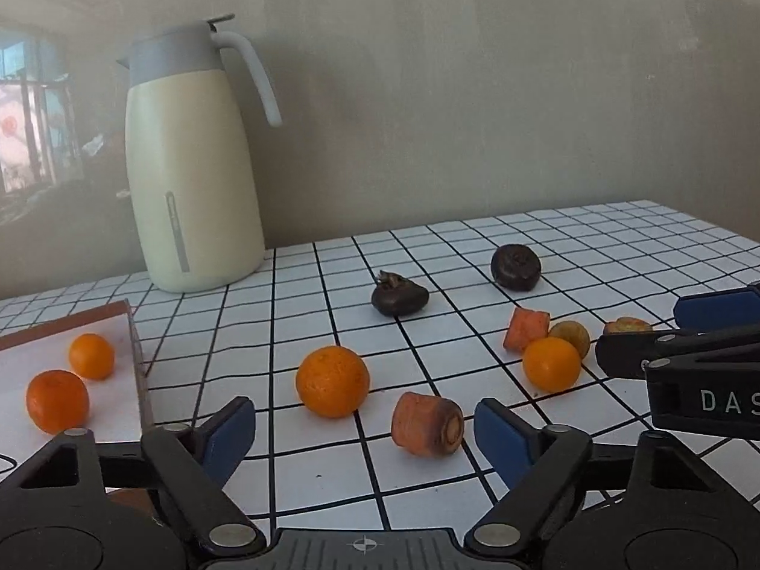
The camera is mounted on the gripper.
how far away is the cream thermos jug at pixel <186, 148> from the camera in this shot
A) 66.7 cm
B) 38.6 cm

B

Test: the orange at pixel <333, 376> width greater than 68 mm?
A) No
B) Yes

A

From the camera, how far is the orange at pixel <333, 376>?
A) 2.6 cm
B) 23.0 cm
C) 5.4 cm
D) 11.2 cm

B

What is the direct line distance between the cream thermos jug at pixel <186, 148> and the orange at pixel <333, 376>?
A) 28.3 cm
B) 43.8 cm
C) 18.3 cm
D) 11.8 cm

A

